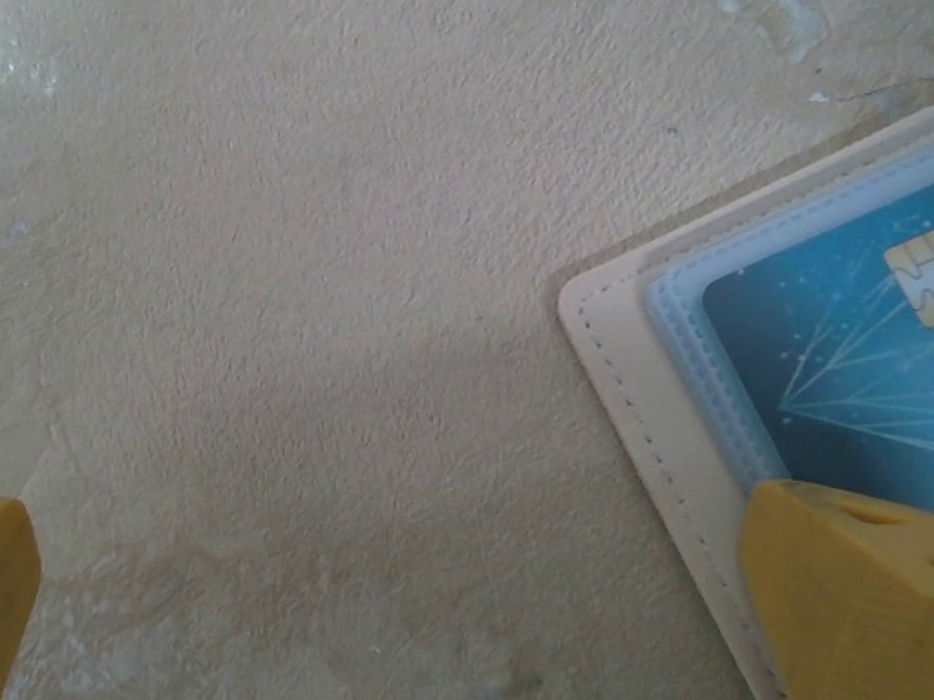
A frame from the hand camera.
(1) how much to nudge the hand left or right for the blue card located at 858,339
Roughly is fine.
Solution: 6 cm right, more or less.
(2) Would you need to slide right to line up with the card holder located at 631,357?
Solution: Yes.
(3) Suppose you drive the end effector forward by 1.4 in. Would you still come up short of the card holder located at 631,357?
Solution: No.
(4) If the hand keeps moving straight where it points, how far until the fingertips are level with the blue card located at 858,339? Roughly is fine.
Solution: Roughly 1 cm.
